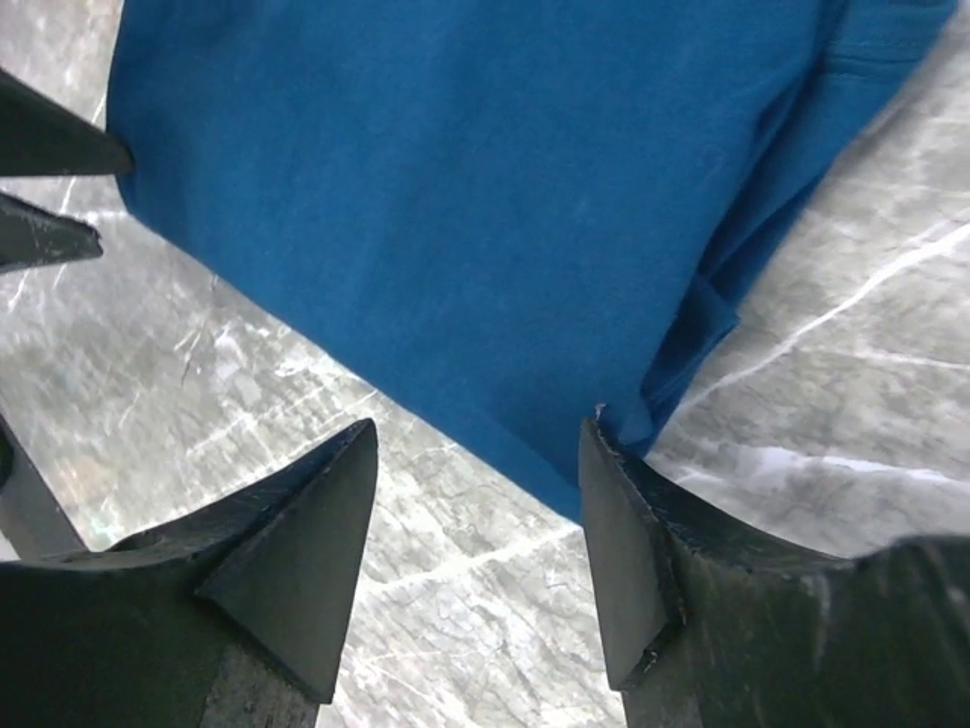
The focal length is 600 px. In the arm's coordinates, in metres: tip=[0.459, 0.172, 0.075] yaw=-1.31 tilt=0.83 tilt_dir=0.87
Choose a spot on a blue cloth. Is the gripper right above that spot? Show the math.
Blue cloth: pixel (517, 205)
Where the gripper would land: (530, 407)
Error right in the picture ≈ -0.006 m
Error up in the picture ≈ 0.056 m
Picture right, in the arm's axes = (cos(yaw), sin(yaw)) = (cos(-1.31), sin(-1.31)) = (0.258, -0.966)
Picture up, in the arm's axes = (-sin(yaw), cos(yaw)) = (0.966, 0.258)
Move = error right × picture right + error up × picture up = -0.006 × (0.258, -0.966) + 0.056 × (0.966, 0.258) = (0.053, 0.020) m
Goal = tip + move = (0.459, 0.172) + (0.053, 0.020) = (0.512, 0.192) m
Length of the move = √(0.053² + 0.020²) = 0.057 m
Lined up (within 0.02 m)? 0.057 ≥ 0.02, so no
